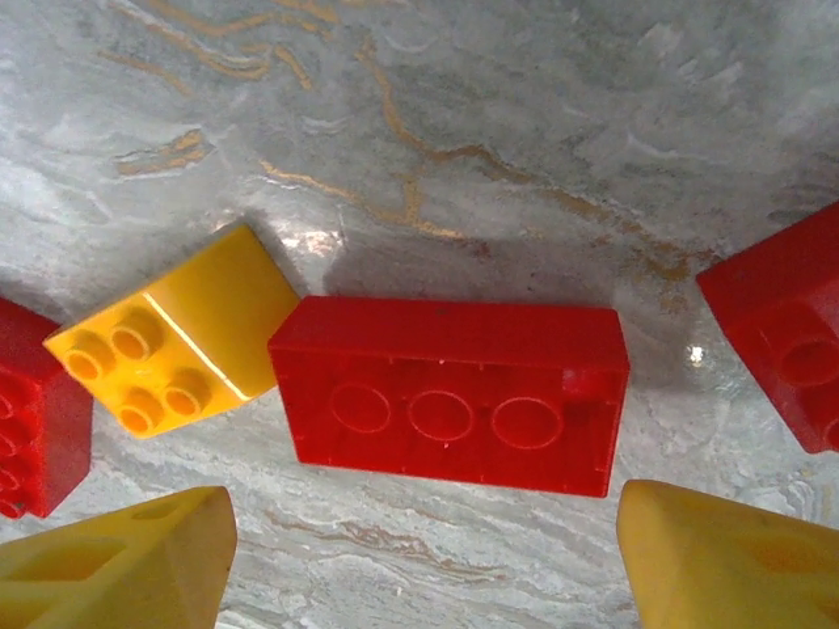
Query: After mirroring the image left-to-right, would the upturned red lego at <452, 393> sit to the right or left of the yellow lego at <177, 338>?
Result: left
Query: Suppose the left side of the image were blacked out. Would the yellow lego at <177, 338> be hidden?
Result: yes
